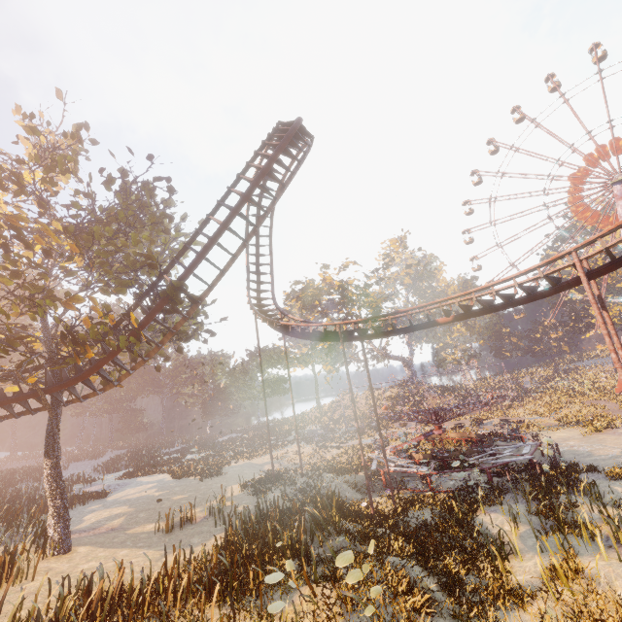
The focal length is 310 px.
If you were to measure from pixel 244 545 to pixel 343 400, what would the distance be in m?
48.9

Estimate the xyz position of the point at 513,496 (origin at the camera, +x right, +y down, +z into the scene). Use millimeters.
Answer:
(10028, 9162, 15391)

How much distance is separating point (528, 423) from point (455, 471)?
16911 mm

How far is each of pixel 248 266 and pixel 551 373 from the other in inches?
2755

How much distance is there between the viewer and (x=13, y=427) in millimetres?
68750

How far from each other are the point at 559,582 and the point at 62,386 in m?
19.5

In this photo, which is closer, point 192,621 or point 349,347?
point 192,621

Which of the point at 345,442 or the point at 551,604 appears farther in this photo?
the point at 345,442

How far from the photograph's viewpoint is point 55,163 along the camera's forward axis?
504 inches

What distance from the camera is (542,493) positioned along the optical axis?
13852 millimetres

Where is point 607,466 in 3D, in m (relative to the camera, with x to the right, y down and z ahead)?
(16.07, 8.44, 16.83)

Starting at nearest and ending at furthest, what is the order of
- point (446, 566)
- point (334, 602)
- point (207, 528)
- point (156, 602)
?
point (334, 602)
point (156, 602)
point (446, 566)
point (207, 528)

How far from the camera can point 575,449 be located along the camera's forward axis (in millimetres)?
20656

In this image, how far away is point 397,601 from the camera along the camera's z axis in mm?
7750

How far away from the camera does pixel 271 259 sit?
89.7 feet

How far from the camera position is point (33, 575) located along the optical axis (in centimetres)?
1081

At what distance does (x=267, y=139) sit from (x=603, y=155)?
53201 mm

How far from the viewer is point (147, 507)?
1988 centimetres

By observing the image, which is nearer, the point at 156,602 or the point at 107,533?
the point at 156,602

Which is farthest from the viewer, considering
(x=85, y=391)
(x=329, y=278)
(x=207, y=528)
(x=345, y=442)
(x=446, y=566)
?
(x=85, y=391)

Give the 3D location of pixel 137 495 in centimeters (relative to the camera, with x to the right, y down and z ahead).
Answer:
(-1311, 1392, 2350)

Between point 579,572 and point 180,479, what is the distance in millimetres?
26821

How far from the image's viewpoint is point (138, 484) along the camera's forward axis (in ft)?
89.5
